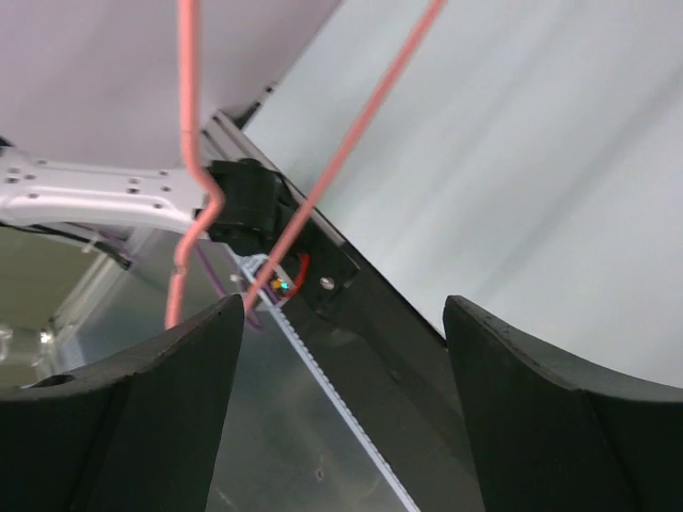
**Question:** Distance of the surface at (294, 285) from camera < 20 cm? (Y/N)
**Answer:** N

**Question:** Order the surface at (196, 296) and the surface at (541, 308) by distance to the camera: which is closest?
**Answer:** surface at (541, 308)

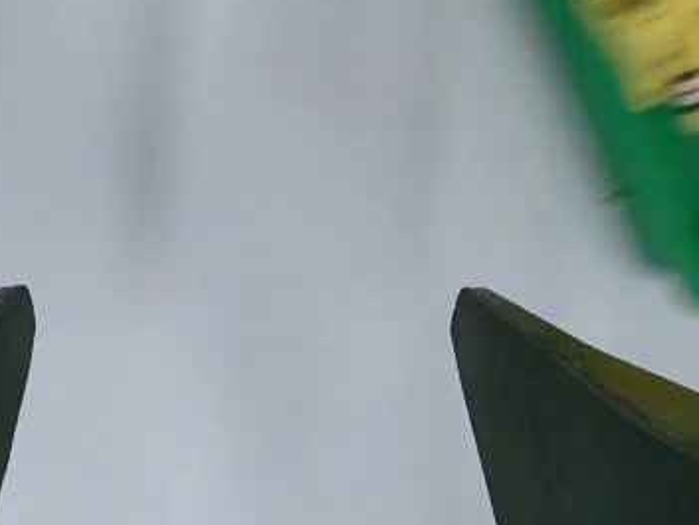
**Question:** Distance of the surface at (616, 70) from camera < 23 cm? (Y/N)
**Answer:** N

